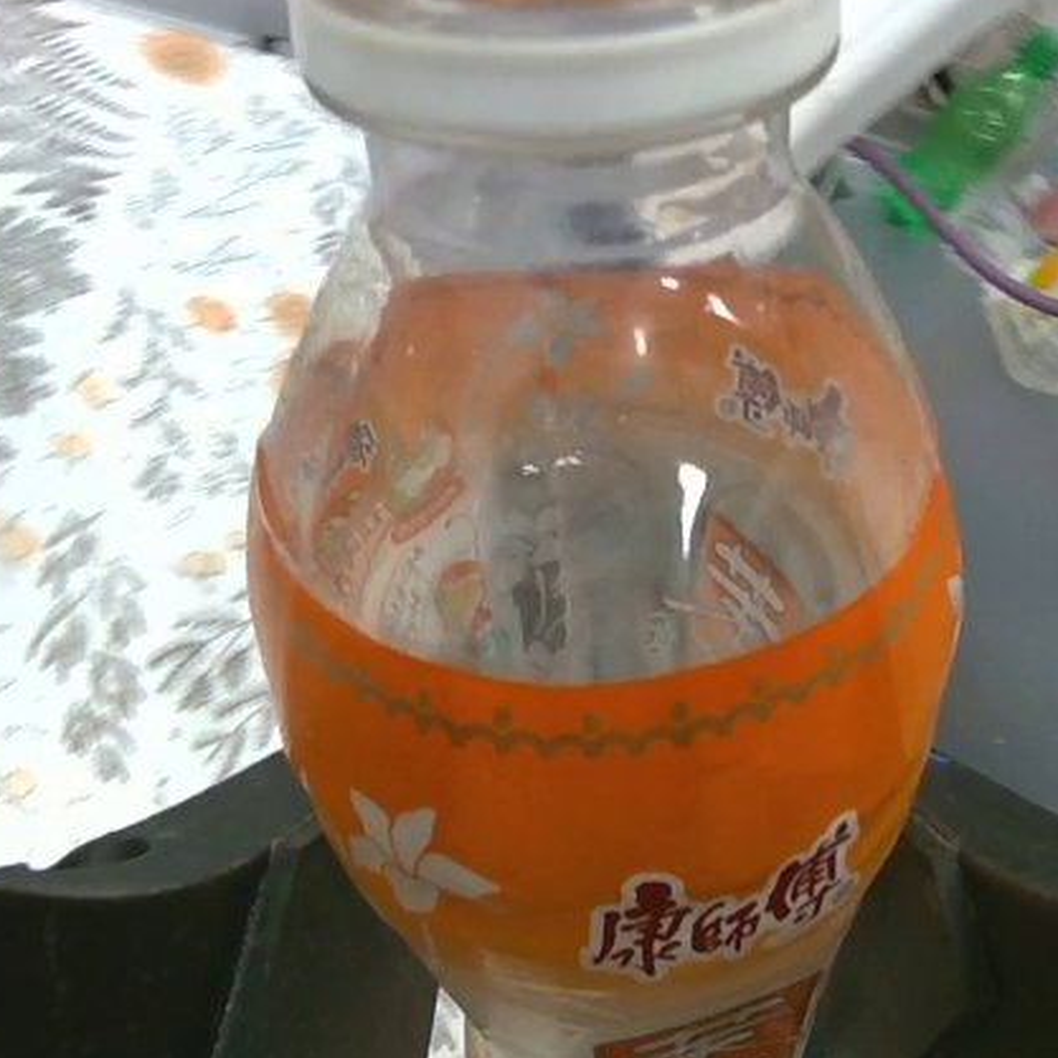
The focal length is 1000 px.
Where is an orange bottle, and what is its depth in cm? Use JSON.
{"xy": [607, 546], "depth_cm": 6.3}
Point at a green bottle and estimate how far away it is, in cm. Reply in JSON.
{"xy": [978, 128], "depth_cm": 70.2}
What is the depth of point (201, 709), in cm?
35.4
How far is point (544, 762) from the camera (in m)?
0.062
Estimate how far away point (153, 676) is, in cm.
35.2
